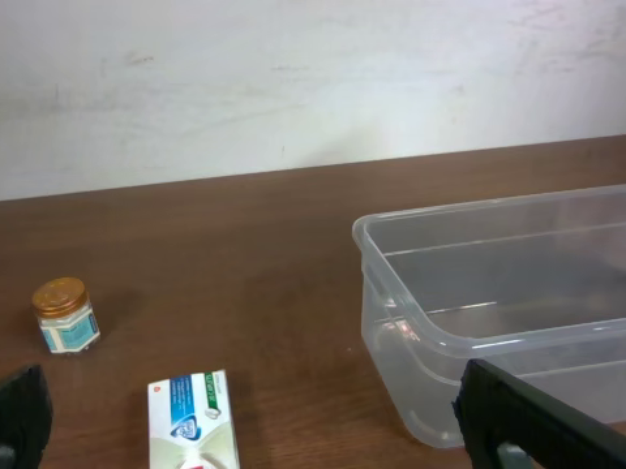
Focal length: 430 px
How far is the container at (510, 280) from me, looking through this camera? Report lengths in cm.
That's 34.7 cm.
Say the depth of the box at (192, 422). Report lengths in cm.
The box at (192, 422) sits about 24.9 cm away.
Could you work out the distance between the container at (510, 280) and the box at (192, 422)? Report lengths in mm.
My estimate is 275 mm.
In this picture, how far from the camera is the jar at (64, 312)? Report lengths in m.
That's 0.318 m.
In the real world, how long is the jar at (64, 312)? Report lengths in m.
Around 0.060 m long.
